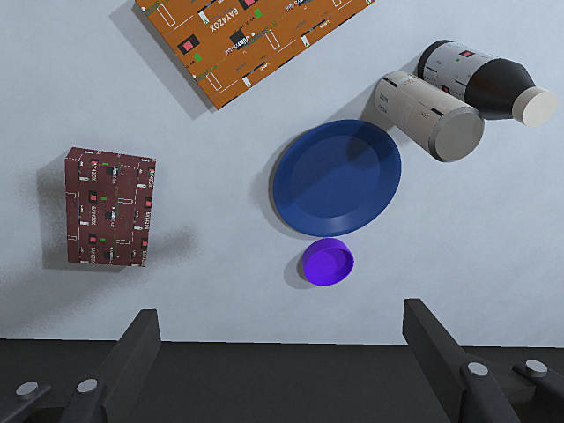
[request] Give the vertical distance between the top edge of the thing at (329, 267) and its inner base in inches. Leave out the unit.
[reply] 0.7
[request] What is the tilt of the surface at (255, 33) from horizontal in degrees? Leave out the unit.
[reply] 0
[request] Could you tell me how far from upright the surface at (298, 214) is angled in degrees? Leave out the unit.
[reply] 62
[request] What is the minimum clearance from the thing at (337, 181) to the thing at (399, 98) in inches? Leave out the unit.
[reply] 0.5
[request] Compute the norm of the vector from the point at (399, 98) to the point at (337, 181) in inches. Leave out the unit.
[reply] 5.5
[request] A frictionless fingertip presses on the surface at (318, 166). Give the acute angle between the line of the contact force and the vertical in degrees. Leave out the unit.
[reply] 0
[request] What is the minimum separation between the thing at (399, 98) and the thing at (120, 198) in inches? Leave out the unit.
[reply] 10.2
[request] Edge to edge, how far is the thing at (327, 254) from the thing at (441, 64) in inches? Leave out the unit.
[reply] 9.0
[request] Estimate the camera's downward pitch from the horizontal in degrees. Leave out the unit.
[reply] 55
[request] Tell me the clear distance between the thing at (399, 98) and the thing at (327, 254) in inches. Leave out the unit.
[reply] 7.3
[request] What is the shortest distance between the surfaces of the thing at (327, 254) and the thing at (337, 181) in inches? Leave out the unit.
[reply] 0.4
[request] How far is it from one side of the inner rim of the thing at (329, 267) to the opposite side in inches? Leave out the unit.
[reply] 2.8
